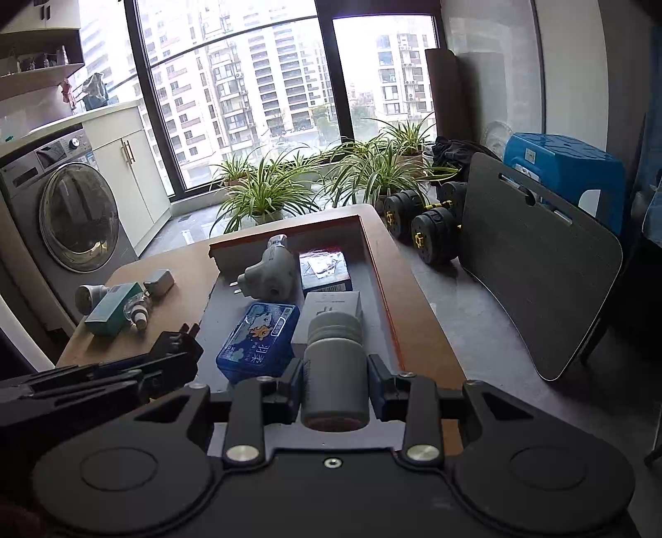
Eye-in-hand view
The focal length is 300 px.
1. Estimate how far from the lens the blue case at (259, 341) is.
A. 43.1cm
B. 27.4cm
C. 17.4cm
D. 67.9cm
B.
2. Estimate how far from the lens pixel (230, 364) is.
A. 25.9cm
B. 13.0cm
A.
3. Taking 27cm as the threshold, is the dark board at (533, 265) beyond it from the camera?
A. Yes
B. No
A.
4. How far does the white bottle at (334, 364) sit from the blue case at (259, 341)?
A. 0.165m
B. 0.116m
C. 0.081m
A.
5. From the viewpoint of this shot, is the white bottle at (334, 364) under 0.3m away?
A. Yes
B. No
A.
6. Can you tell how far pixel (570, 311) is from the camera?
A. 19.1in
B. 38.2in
A.
